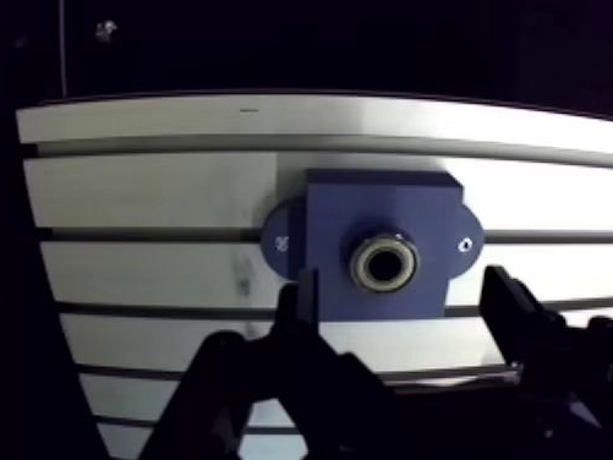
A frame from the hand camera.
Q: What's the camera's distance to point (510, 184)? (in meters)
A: 0.240
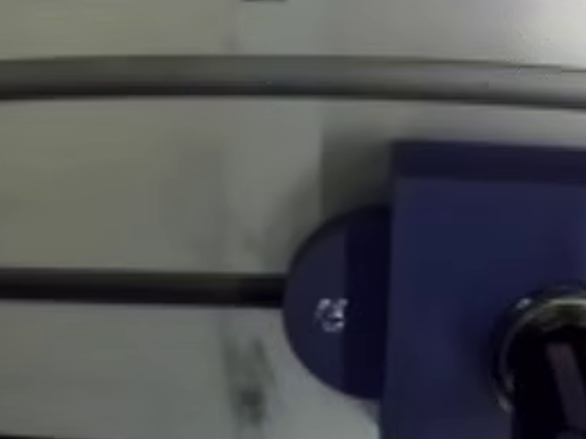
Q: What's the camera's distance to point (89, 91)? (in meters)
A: 0.190
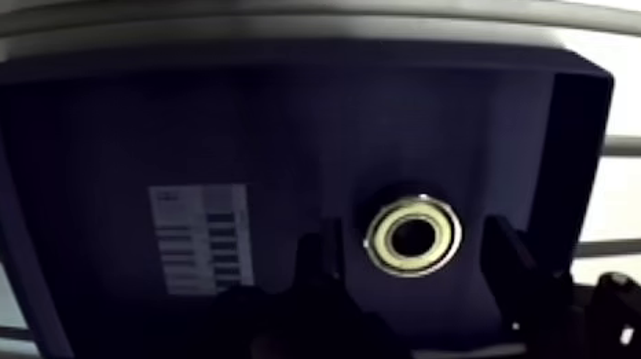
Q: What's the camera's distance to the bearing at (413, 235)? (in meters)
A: 0.189
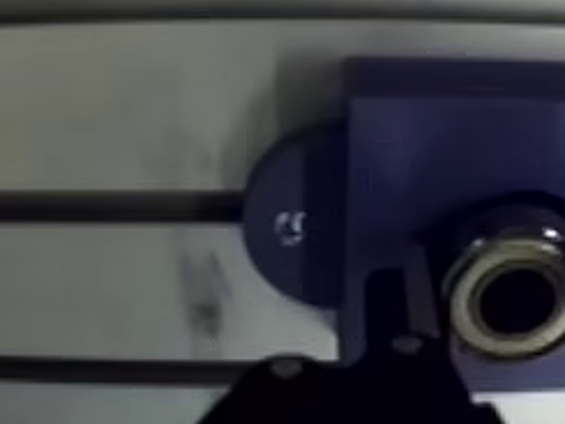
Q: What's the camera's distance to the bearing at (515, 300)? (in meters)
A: 0.178
